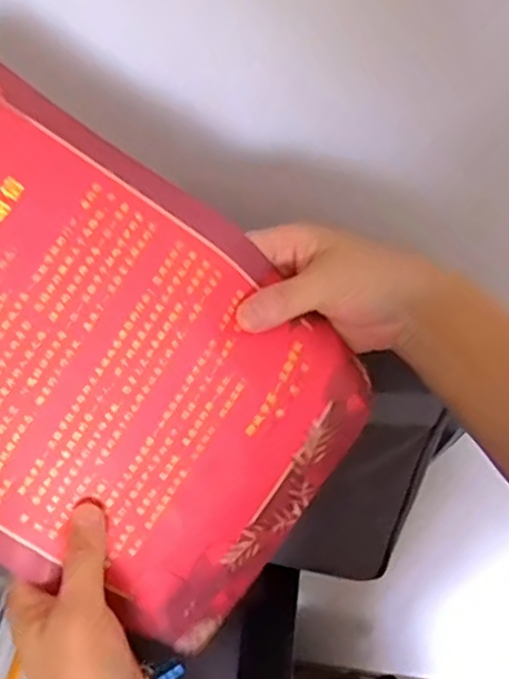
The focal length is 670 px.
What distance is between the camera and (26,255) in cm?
31.5

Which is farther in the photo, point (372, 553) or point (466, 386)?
point (372, 553)

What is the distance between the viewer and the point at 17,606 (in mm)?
305

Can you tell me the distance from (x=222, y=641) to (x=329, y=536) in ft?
0.470

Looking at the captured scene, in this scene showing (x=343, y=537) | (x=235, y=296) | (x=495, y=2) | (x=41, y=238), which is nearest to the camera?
(x=41, y=238)

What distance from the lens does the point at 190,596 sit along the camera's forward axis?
0.350 m

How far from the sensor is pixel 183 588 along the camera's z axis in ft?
1.137

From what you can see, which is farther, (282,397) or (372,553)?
(372,553)

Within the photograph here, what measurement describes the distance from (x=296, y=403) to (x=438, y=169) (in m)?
0.433

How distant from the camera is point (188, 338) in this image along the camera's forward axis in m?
0.334

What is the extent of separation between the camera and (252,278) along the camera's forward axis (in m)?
0.357

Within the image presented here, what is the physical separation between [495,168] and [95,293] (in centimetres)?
47.5

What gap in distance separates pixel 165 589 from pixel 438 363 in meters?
0.196

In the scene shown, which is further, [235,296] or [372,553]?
[372,553]

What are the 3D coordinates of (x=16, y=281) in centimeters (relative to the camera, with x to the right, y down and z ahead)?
(-11.3, -2.7, 31.3)

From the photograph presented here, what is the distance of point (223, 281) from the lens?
1.137 feet

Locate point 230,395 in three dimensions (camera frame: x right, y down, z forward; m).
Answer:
(-0.013, 0.029, 0.342)

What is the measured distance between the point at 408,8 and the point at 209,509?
473mm

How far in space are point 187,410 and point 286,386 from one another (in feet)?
0.182

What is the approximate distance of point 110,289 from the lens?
12.79 inches

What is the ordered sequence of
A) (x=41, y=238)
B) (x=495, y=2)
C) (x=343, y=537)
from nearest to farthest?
(x=41, y=238) → (x=495, y=2) → (x=343, y=537)

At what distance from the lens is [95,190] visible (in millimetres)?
327

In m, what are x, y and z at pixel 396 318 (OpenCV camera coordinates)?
(0.077, -0.010, 0.379)
